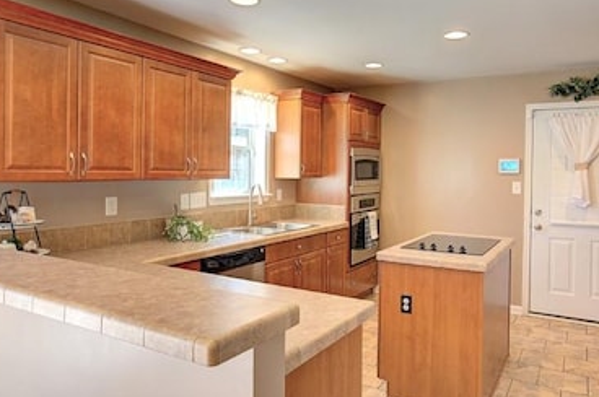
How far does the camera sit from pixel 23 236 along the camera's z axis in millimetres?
2604

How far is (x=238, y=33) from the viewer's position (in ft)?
10.6

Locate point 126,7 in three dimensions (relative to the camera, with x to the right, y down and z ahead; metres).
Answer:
(-1.05, -1.18, 2.79)

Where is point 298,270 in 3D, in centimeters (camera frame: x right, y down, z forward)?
(2, 60, 378)

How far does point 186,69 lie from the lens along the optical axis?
3.07m

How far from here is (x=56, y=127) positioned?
2433 millimetres

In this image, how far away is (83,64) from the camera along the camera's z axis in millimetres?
2520

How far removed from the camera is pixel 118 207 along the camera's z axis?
10.2ft

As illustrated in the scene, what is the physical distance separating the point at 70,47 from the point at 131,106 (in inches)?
17.6

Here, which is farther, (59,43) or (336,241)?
(336,241)

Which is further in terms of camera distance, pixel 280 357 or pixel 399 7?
pixel 399 7

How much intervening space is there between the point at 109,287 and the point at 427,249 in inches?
82.0

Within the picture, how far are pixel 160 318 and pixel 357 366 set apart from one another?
0.85 meters

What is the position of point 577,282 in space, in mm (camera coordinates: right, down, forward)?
(2709, 809, 4111)

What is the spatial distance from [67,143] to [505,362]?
321 cm

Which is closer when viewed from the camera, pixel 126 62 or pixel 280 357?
pixel 280 357

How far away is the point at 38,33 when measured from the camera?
91.3 inches

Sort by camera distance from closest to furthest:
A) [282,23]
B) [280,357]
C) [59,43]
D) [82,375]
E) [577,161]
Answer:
[280,357] → [82,375] → [59,43] → [282,23] → [577,161]

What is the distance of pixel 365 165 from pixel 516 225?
169cm

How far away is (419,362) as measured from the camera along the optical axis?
2667mm

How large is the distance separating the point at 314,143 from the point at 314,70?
2.42 ft

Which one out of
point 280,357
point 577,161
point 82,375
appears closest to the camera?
point 280,357

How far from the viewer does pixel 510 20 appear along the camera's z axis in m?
2.73
